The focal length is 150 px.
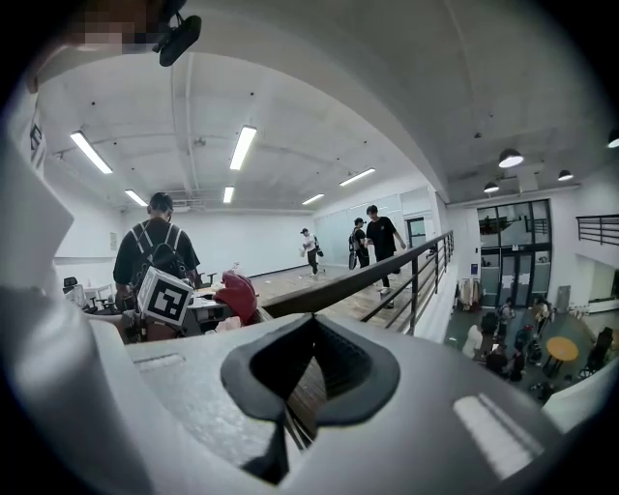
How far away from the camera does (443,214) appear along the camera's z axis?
3857 millimetres

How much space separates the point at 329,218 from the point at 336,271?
2.412 meters

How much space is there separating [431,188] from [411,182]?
2.836 feet

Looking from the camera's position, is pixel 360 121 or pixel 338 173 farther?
pixel 338 173

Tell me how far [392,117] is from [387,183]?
13.301ft

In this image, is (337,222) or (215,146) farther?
(337,222)

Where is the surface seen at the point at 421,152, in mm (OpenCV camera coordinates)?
(1344, -1162, 1417)

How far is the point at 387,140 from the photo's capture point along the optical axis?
3.129 m

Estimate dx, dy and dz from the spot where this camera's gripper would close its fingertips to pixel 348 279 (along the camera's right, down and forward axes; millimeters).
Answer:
(132, 78, 413)

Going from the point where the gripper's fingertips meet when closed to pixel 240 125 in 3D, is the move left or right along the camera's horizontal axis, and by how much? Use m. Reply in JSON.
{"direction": "left", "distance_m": 1.450}

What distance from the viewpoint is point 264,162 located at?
376.3 cm

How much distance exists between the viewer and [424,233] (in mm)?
6020

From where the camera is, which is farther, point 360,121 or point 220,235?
point 220,235

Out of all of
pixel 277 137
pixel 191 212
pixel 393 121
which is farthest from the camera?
pixel 191 212

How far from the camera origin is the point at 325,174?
4.997m

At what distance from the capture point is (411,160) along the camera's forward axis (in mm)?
1632

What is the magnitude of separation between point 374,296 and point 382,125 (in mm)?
2695

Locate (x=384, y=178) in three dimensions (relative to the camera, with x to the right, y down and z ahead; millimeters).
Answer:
(2379, -2248, 4456)

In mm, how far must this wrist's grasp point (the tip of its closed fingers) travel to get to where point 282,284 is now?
4396

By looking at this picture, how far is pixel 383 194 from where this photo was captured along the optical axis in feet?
15.008

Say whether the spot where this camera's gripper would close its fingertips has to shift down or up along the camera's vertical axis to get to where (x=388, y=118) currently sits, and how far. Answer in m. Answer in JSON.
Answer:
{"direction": "up", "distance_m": 1.118}

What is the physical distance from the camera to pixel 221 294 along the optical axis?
24.3 centimetres

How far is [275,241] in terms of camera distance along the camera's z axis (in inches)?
245.51

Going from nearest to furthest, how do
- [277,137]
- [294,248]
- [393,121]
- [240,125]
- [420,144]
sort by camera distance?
1. [393,121]
2. [420,144]
3. [240,125]
4. [277,137]
5. [294,248]

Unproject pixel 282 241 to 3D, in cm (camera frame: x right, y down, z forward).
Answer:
(-142.2, -13.3, 642.8)

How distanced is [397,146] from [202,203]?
19.437 feet

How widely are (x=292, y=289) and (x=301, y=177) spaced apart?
390.1cm
